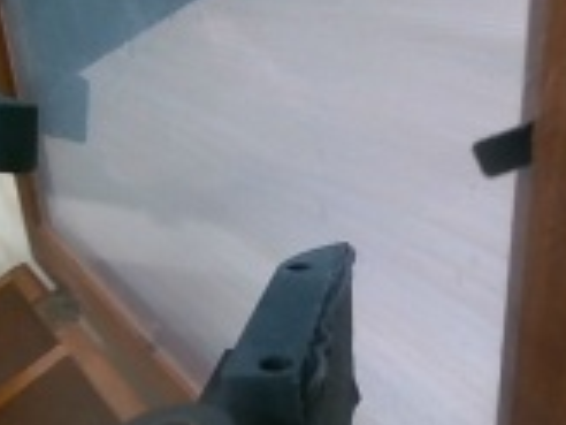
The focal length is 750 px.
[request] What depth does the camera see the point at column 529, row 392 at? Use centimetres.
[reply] 7.6
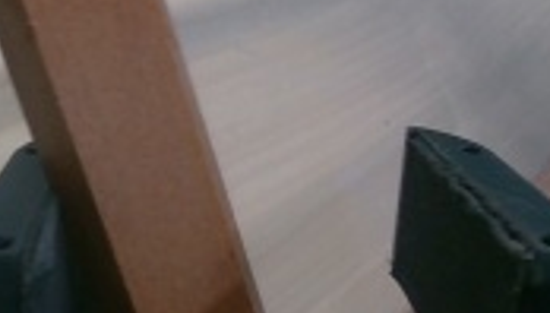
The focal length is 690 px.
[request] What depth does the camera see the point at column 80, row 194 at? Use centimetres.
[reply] 7.5
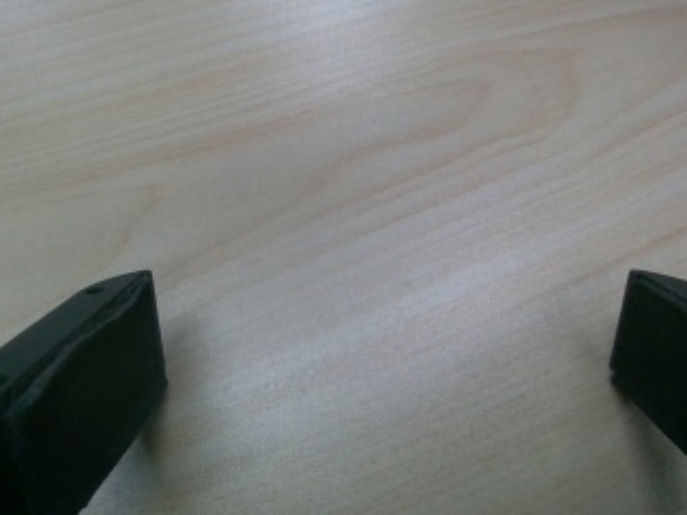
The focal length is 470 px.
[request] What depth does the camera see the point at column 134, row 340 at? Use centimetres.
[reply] 7.7
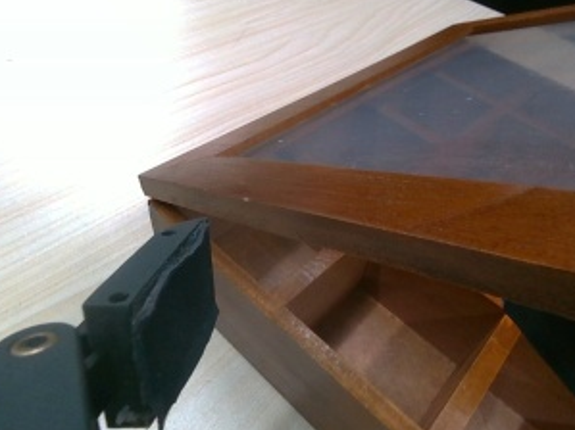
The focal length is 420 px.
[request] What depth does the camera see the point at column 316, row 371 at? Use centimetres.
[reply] 13.1
